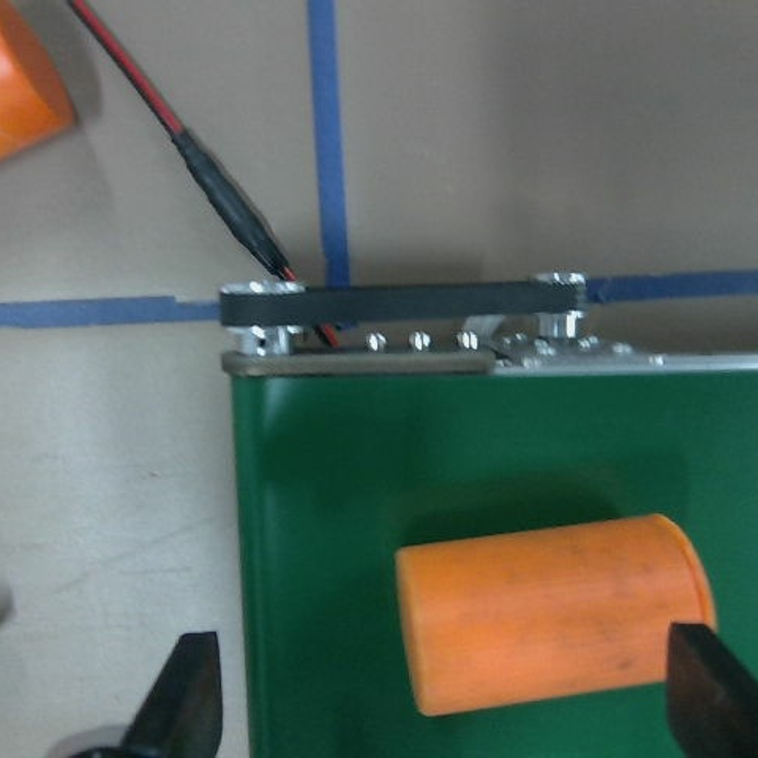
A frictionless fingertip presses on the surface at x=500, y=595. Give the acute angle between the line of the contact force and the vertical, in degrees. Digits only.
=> 39
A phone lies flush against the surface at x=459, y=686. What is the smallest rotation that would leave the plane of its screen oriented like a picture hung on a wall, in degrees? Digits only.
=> 76
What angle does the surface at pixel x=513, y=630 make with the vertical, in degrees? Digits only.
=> 71
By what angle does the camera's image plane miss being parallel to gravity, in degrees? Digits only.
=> 79
